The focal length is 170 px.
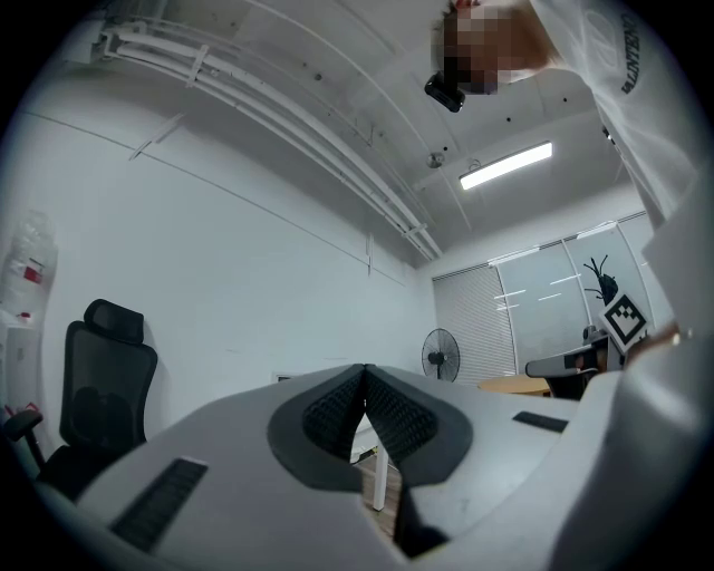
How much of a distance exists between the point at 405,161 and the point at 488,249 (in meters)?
1.893

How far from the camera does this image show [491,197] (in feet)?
7.707

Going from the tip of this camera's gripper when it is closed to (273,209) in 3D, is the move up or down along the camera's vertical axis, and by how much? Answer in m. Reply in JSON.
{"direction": "up", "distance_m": 0.695}

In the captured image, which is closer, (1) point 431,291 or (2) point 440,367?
(2) point 440,367

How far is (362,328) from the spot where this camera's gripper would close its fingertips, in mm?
1638

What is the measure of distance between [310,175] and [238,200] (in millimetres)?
988

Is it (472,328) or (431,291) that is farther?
(431,291)

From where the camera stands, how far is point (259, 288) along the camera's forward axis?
1.068m

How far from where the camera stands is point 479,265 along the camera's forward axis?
7.523ft

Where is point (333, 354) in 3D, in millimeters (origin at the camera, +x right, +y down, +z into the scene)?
(-234, 606, 1361)

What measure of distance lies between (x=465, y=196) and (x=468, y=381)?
2945mm

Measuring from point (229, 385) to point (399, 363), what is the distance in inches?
72.71

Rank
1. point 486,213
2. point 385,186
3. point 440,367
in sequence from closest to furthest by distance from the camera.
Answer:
point 385,186, point 440,367, point 486,213

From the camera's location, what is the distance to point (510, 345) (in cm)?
168.7

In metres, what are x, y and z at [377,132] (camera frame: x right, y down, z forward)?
(0.240, -2.122, 1.885)

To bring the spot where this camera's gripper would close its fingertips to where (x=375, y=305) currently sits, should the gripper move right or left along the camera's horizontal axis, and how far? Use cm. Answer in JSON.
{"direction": "right", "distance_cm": 16.7}

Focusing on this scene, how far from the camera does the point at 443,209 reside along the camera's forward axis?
286.4 centimetres

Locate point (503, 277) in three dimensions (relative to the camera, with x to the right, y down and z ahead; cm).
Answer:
(205.7, -8.7, 199.4)

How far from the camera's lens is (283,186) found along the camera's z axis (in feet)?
4.672

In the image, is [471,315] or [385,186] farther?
[471,315]

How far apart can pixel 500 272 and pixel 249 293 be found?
297.6cm

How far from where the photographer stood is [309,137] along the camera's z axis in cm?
116.5

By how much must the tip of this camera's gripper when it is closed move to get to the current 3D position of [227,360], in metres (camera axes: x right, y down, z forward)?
(-0.802, 0.410, 0.686)

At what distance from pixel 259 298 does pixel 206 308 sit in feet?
1.127

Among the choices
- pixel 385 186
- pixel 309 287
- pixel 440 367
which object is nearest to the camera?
pixel 309 287

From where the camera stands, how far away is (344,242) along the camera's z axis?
6.058 feet

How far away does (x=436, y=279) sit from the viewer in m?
2.726
